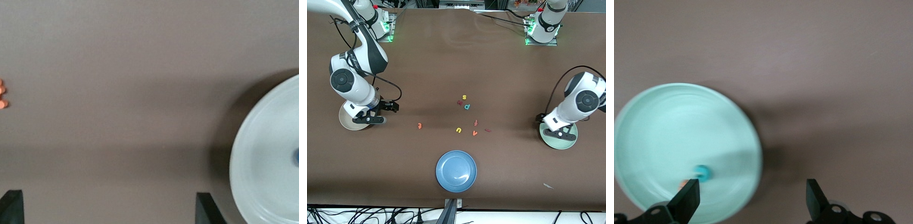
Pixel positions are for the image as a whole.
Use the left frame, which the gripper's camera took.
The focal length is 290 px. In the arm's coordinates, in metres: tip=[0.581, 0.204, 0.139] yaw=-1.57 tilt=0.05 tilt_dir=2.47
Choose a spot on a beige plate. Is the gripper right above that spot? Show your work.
Beige plate: pixel (266, 135)
Spot straight below the gripper: (124, 127)
Offset right in the image ≈ 0.146 m
Offset up in the image ≈ -0.008 m
Image right, in the arm's axes = (cos(yaw), sin(yaw)) = (cos(-1.57), sin(-1.57)) = (0.001, -1.000)
Image up, in the arm's axes = (-sin(yaw), cos(yaw)) = (1.000, 0.001)
Move = offset right * image right + offset up * image up = 0.146 * (0.001, -1.000) + (-0.008) * (1.000, 0.001) = (-0.008, -0.146) m
Target = tip + move = (0.581, 0.204) + (-0.008, -0.146) = (0.573, 0.058) m
Distance to move = sqrt((-0.008)^2 + (-0.146)^2) = 0.146 m
Lined up (within 0.02 m)? 0.146 >= 0.02, so no
